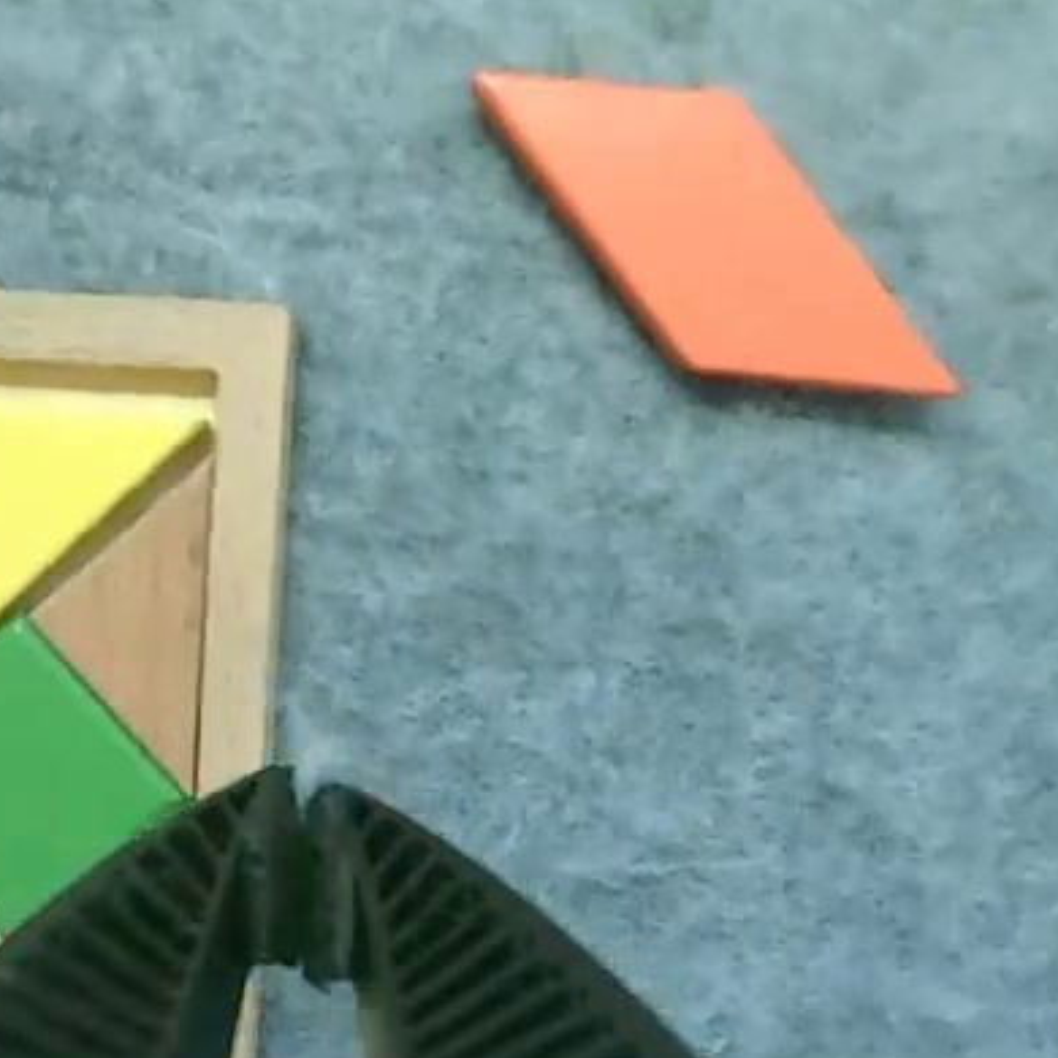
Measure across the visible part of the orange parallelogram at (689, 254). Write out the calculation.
Actual size ≈ 2.7 cm
Opposite edges: (627, 303), (799, 171)
Apparent size = √((799 - 627)² + (303 - 171)²) = 217 px
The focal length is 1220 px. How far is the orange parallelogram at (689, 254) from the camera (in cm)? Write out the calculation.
Distance from the camera = focal length · actual size / apparent size = 1220 · 2.7 / 217 = 15.2 cm
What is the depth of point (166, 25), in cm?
17.0
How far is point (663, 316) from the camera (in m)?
0.160
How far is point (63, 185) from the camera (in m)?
0.174
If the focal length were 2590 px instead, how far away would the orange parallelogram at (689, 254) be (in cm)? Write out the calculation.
Distance from the camera = focal length · actual size / apparent size = 2590 · 2.7 / 217 = 32.2 cm
